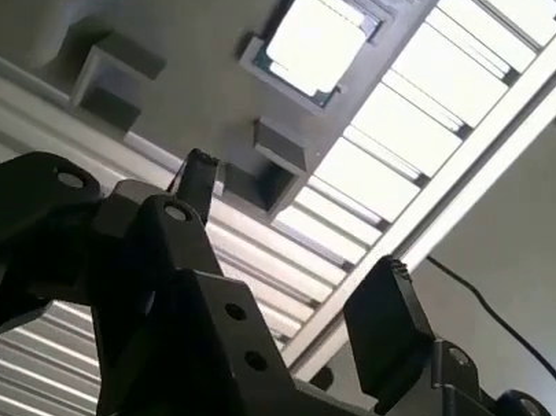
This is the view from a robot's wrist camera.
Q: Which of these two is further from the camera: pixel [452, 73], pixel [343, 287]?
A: It would be pixel [343, 287].
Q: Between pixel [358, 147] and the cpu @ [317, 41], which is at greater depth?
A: The farther one is pixel [358, 147].
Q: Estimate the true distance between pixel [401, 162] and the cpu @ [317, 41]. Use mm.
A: Roughly 100 millimetres in a straight line.
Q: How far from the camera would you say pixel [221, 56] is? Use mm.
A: 308 millimetres from the camera.
